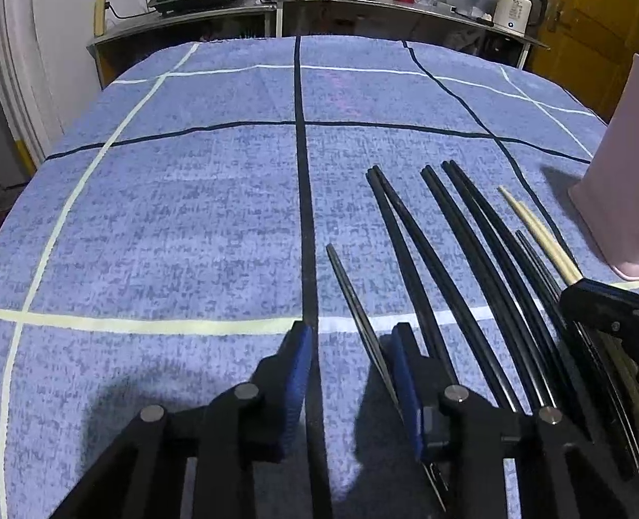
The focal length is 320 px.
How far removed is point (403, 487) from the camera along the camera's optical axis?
0.09m

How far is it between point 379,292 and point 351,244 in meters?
0.03

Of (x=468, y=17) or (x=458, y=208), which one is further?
(x=468, y=17)

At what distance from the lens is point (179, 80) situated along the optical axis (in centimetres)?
28.8

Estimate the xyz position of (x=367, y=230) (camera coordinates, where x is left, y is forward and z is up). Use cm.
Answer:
(-2.5, 16.3, 1.5)

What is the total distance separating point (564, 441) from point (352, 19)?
1538 mm

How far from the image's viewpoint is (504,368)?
118 mm

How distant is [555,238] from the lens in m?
0.17

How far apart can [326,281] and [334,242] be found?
0.02m

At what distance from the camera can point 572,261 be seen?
0.509 feet

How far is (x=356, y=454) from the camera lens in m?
0.10

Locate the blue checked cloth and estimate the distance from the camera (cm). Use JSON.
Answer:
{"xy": [173, 214], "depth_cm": 16.3}

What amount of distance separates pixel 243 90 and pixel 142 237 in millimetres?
187

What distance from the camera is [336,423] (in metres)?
0.11

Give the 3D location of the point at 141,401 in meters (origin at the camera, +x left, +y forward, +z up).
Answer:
(0.072, 0.104, -0.057)

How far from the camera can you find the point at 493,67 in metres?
0.39

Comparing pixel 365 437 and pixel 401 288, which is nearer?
pixel 365 437

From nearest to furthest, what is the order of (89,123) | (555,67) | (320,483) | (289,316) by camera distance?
(320,483) < (289,316) < (89,123) < (555,67)
